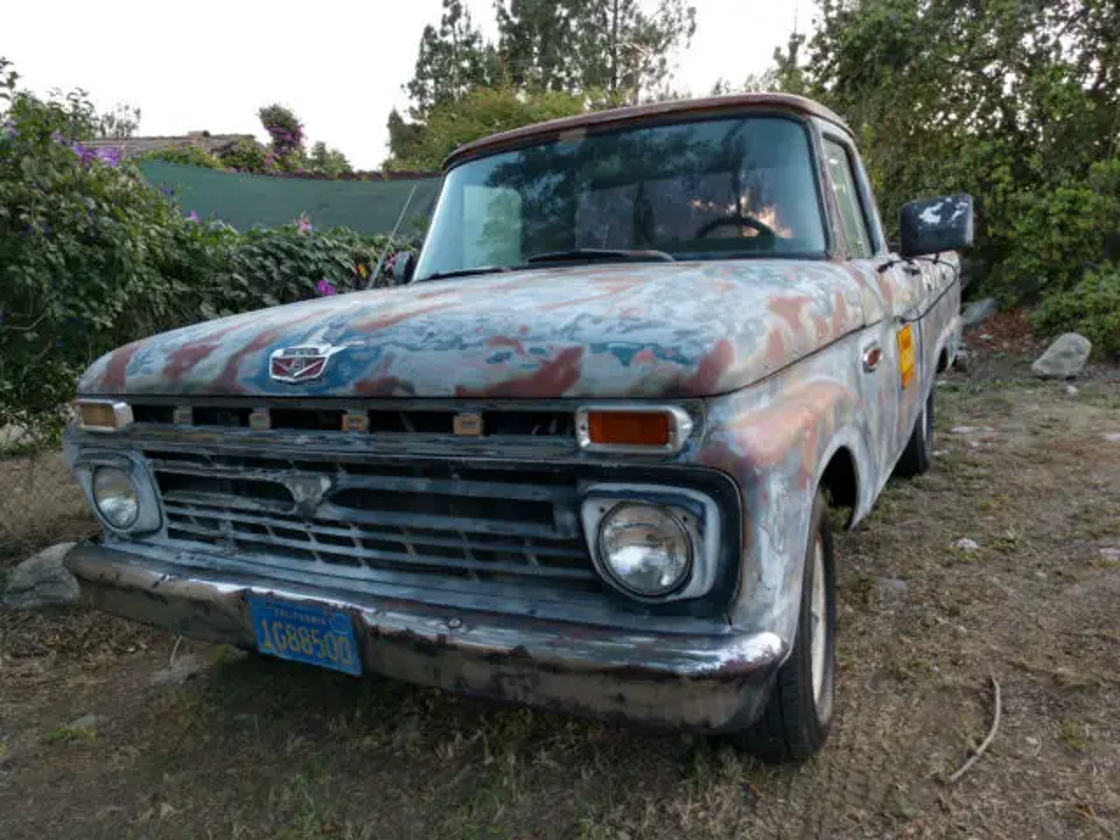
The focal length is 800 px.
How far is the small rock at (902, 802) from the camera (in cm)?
199.9
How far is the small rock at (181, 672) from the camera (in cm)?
297.7
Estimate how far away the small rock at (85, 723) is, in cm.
263.8
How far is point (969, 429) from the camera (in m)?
5.820
